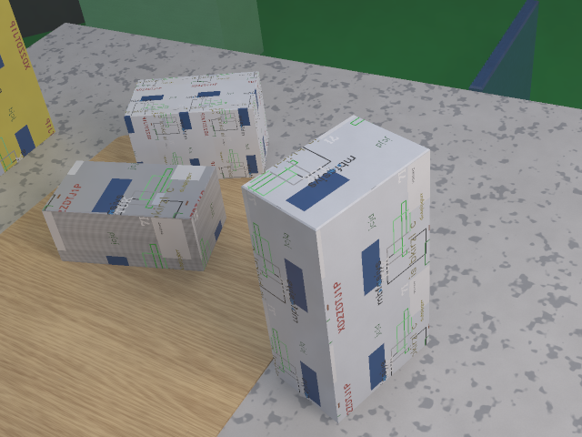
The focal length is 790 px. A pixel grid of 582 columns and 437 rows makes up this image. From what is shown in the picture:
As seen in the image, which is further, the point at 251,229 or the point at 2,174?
the point at 2,174

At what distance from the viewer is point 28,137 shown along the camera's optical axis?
0.81m

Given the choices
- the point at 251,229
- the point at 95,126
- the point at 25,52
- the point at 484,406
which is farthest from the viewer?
the point at 95,126

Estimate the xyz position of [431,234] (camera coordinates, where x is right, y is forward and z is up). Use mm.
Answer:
(116, 651, -13)

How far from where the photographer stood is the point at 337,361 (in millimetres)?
484

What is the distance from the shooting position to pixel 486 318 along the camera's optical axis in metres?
0.57

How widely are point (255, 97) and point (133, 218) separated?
0.538 feet

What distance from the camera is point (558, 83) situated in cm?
236.4

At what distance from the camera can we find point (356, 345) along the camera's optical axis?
1.614 feet

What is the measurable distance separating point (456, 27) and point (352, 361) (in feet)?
7.83

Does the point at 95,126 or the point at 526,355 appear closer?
the point at 526,355

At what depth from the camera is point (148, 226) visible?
62.2 cm

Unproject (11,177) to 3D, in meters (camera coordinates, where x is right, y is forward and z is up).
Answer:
(-0.277, 0.782, 0.040)

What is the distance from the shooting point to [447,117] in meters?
0.78

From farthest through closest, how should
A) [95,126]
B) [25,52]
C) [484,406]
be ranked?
[95,126] > [25,52] > [484,406]

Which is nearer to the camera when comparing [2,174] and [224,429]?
[224,429]

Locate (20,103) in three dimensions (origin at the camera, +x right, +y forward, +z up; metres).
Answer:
(-0.270, 0.786, 0.115)

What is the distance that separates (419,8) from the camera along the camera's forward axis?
9.334 feet

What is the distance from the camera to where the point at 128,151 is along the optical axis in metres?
0.79

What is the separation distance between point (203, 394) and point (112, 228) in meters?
0.17

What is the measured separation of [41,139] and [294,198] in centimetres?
47.5

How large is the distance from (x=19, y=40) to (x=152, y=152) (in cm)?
18.3

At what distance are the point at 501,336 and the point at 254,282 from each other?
0.19 m
